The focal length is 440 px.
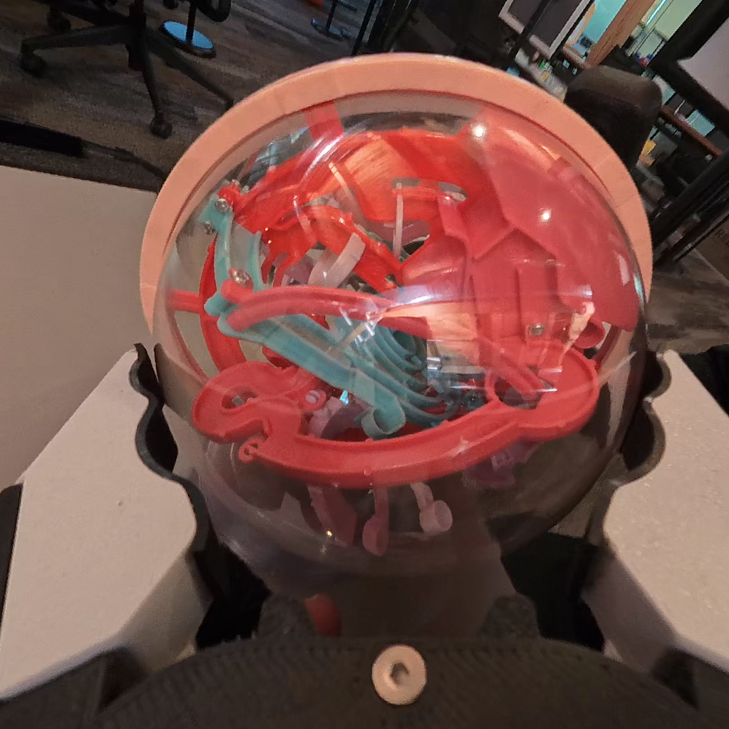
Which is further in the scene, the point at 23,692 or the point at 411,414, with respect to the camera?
the point at 411,414

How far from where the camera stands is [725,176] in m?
0.401

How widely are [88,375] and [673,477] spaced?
0.232 m

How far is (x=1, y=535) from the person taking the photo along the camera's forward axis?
0.074 m

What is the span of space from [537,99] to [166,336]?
0.104 metres

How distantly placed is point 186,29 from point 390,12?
1973mm

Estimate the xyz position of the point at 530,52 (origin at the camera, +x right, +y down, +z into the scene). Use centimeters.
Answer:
(58.3, -107.9, 148.2)

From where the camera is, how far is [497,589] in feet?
0.755

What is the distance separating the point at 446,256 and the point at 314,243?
3.1 centimetres

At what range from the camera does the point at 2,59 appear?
4.961ft

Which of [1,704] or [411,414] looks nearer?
[1,704]

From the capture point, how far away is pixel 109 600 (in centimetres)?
6.3

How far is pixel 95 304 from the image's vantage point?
0.241 metres

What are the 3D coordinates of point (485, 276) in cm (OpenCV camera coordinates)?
(2.8, -2.0, 9.8)

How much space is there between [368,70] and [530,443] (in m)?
0.091

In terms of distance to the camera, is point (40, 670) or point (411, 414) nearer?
point (40, 670)

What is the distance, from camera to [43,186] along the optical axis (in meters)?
0.278

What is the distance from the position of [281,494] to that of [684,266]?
5224 millimetres

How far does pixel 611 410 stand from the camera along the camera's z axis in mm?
101

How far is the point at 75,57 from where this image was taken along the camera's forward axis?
66.77 inches

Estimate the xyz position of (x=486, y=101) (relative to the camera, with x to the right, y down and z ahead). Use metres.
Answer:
(0.029, -0.060, 0.099)
